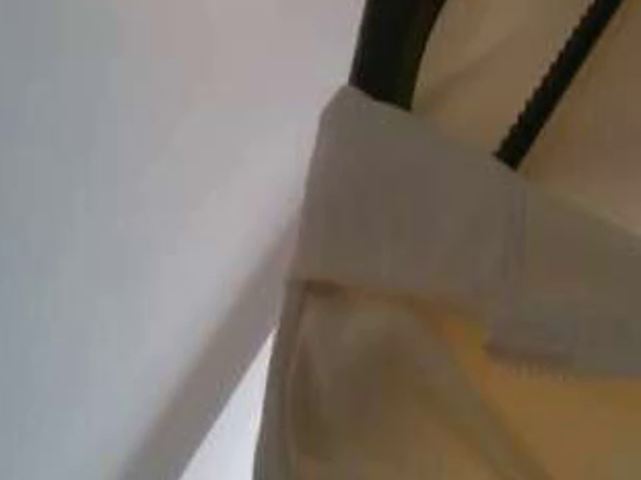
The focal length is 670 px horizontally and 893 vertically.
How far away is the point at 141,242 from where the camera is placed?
221.4 cm

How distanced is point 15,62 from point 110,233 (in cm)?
50.9

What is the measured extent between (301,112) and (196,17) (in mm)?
704

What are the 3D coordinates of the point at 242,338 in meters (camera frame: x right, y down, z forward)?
(-0.312, 0.305, 2.752)

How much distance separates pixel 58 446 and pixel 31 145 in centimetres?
75.1

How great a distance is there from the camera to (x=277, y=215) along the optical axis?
9.314 ft

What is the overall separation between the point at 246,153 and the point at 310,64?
1.396 feet

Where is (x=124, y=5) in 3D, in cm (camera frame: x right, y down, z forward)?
(-52.7, -47.7, 192.1)

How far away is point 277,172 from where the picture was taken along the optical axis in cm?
276.3

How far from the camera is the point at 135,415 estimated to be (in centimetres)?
240.3

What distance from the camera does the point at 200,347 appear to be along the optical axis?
8.625 ft

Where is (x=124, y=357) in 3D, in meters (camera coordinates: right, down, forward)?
(-0.644, 0.297, 2.284)

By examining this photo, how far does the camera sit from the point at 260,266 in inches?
111.71

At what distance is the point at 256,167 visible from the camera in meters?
2.633

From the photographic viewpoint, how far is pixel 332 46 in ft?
9.381

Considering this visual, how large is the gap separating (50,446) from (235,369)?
0.767m

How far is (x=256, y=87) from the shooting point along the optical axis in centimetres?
250.0

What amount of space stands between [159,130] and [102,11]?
14.12 inches
